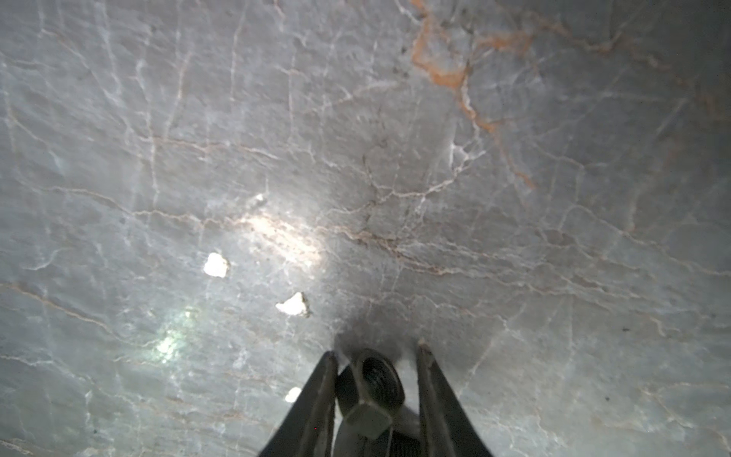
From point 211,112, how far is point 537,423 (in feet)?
0.51

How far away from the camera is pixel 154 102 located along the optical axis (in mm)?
75

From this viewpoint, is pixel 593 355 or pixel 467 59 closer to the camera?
pixel 467 59

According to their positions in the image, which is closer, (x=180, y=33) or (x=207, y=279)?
(x=180, y=33)

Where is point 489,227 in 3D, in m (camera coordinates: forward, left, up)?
(0.080, -0.037, -0.002)

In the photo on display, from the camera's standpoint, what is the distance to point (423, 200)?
0.08 m

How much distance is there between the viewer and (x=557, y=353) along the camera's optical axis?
91 mm

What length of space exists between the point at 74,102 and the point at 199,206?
0.144ft

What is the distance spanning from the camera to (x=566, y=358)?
0.300ft

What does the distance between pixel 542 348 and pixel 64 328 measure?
0.596 feet

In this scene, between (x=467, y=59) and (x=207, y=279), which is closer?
(x=467, y=59)

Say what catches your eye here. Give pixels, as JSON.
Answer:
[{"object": "dark hex nut", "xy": [371, 383]}]

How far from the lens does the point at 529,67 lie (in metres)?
0.07

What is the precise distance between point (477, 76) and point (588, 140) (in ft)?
0.12

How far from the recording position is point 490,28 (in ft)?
0.21

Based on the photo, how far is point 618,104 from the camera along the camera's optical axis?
6.8 centimetres

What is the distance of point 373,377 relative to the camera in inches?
3.56

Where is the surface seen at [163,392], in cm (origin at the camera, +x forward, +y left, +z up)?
(10.9, 8.8, -6.7)
